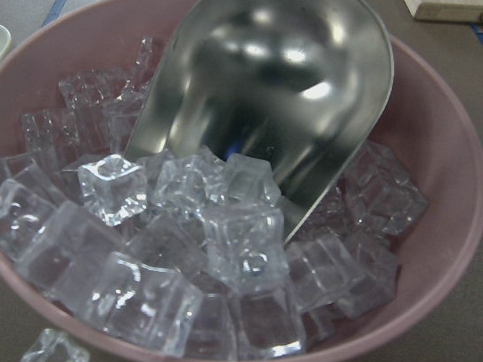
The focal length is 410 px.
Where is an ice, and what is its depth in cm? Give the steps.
Pixel: (53, 352)
Endpoints: (28, 349), (85, 349)
Size in the image = 85 − 28 = 57 px
Actual size ≈ 2.8 cm
Depth = focal length × actual size ÷ size in the image = 410 × 2.8 ÷ 57 = 20.1 cm
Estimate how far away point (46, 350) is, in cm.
19.5
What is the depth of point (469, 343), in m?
0.203
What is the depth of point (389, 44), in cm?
18.6
